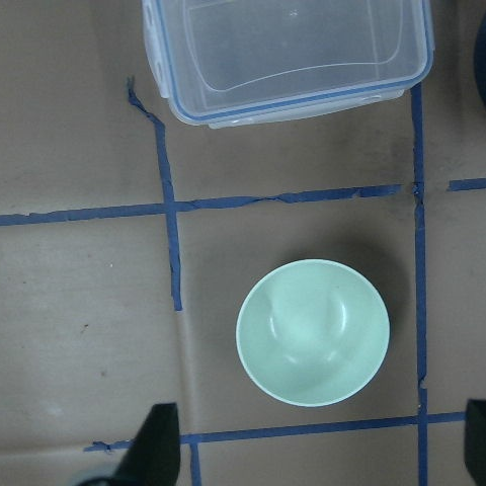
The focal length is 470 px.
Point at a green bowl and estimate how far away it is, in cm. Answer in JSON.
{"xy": [313, 333], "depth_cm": 46.2}
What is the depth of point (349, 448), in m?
0.489
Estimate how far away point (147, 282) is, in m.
0.454
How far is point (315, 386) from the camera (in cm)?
44.0
